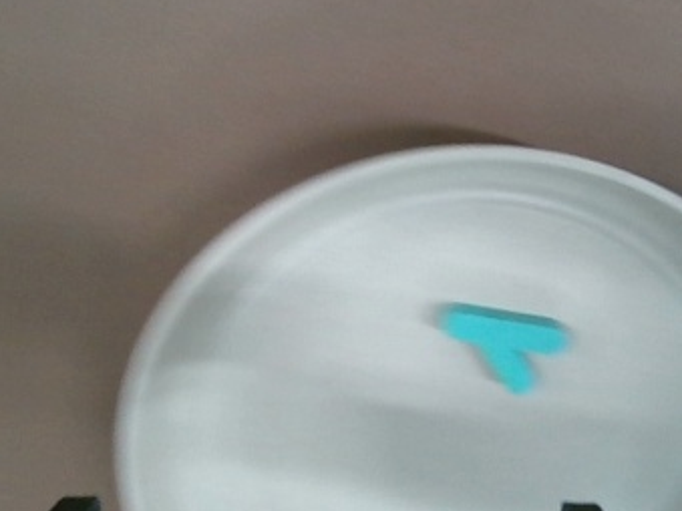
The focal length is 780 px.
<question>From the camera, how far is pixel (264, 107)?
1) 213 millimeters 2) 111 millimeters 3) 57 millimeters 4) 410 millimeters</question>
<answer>1</answer>
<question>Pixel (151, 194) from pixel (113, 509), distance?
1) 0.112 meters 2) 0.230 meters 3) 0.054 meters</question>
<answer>1</answer>
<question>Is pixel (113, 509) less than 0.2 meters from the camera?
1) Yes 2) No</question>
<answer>2</answer>
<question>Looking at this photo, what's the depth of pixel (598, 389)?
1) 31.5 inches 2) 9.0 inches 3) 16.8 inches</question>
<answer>2</answer>
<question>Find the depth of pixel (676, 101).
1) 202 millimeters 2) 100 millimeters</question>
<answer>1</answer>
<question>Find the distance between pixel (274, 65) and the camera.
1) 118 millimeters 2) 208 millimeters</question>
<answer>2</answer>
